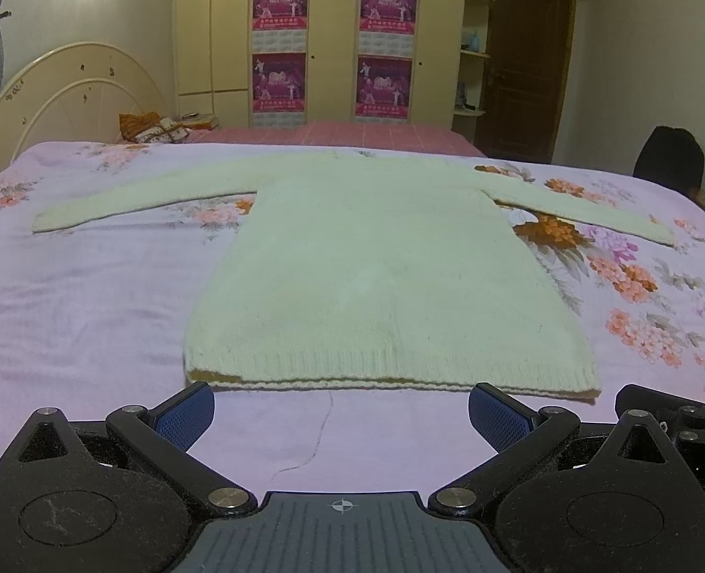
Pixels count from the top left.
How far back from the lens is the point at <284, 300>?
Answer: roughly 41.4 cm
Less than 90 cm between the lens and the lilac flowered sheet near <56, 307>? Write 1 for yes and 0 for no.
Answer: 1
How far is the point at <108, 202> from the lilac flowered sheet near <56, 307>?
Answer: roughly 29.5 cm
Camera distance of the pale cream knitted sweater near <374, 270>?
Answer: roughly 47.0 cm
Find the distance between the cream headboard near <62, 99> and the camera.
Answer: roughly 120.0 cm
